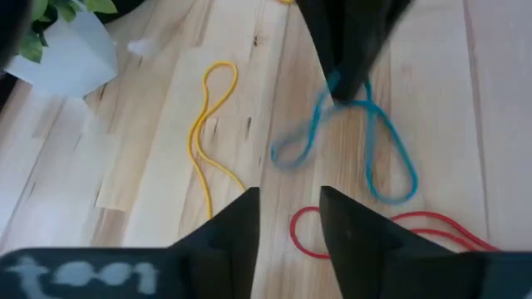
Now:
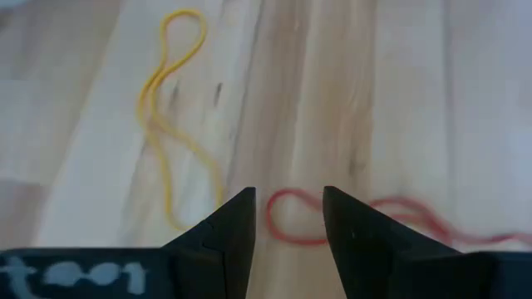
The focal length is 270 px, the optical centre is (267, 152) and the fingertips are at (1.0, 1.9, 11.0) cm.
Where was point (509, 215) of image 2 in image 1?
out of view
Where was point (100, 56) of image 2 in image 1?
[162, 107]
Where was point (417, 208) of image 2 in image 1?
[444, 222]
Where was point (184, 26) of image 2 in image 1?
[220, 75]
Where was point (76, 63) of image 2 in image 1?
[146, 114]
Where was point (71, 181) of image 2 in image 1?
[142, 208]
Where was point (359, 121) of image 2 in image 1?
[378, 138]
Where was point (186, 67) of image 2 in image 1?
[223, 108]
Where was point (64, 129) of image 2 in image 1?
[138, 166]
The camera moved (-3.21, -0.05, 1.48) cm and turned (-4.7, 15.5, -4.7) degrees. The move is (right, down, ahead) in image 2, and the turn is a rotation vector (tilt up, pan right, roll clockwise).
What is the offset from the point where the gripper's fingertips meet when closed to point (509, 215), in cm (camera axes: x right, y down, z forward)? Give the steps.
Match in image 1: out of view, so can't triangulate
Depth ≈ 14.1 cm
Right of the camera ≈ 12.8 cm
Down from the camera ≈ 3.4 cm
Offset = (right, down, depth) - fingertips = (12.8, 3.4, 14.1) - (1.0, 1.9, 11.0) = (11.8, 1.5, 3.1) cm
Is that point where the fingertips would close? no
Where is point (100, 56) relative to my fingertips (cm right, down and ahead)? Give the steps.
Match in image 1: (162, 107)
Lens distortion: small
With the camera's turn undone = (162, 107) rotated by (4.7, -15.5, 4.7) degrees = (68, 61)
Parallax in x = 68 - 100 = -32 px
Pixels from centre = 68 - 267 = -199 px
Depth = (focal length * move right - pixels from centre * move ahead) / parallax = (270 * (-3.21) - (-199) * 1.48) / (-32) = (-866.7 - (-294.52)) / (-32) = -572.18 / (-32) = 17.9 cm
Right of the camera ≈ -11.2 cm
Down from the camera ≈ -6.5 cm
Offset = (right, down, depth) - fingertips = (-11.2, -6.5, 17.9) - (1.0, 1.9, 11.0) = (-12.2, -8.4, 6.9) cm
Is that point where the fingertips would close? no
